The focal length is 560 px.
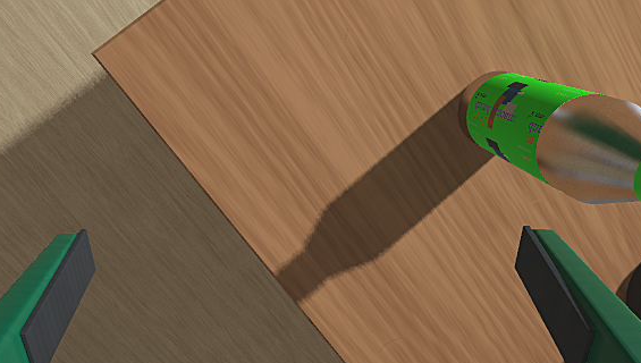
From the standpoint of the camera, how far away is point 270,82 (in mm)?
376

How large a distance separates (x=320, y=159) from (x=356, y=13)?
10.3 cm

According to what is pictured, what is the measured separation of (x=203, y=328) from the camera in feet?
4.619

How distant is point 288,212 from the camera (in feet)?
1.337

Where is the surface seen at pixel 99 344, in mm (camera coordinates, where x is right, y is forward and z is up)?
(-550, 1374, -404)

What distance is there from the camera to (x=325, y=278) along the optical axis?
0.429 metres

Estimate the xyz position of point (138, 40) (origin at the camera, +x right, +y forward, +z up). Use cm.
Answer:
(-11.8, 35.3, 9.1)

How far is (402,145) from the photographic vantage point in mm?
406

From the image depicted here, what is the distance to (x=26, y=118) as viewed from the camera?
3.873 ft

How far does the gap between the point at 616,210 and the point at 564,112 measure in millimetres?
198

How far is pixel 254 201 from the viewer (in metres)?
0.401

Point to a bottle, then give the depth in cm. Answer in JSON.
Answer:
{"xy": [587, 144], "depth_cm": 27.8}

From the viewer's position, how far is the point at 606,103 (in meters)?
0.285
